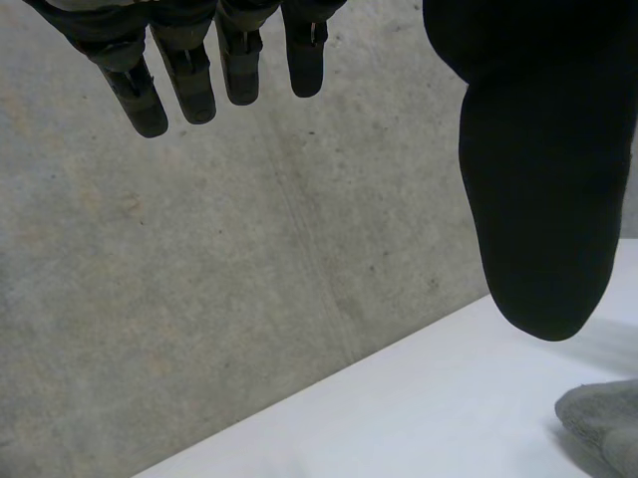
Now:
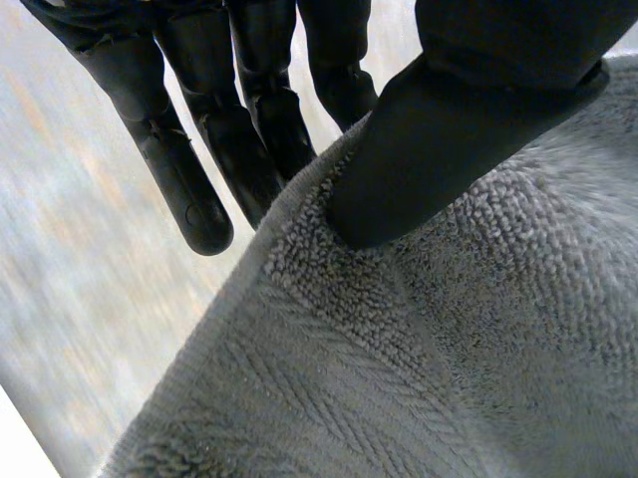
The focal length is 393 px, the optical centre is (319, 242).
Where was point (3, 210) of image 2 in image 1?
out of view
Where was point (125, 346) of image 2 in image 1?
[85, 357]
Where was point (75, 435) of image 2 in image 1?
[20, 447]
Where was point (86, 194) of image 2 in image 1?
[60, 195]
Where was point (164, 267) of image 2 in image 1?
[136, 279]
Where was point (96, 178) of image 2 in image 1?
[72, 179]
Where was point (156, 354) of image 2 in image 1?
[117, 368]
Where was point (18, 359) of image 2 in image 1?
out of view
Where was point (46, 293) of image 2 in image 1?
[6, 295]
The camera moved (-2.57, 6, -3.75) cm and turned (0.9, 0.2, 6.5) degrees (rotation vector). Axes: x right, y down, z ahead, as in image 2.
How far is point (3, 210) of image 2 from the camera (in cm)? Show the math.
Match in image 1: out of view, so can't triangulate
Depth ≈ 59.6 cm
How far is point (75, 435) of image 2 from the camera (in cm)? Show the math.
Match in image 1: (20, 447)
Lens distortion: small
Corrected for the turn = (20, 447) rotated by (-0.9, -0.2, -6.5) degrees = (41, 489)
Shift in y = 489 − 435 = 54 px
Pixels from centre = 489 − 242 = 247 px
Depth = (focal length × move down − pixels from centre × move ahead) / shift = (393 × 6 − 247 × (-3.75)) / 54 = (2358 − (-926.25)) / 54 = 3284.25 / 54 = 60.8 cm
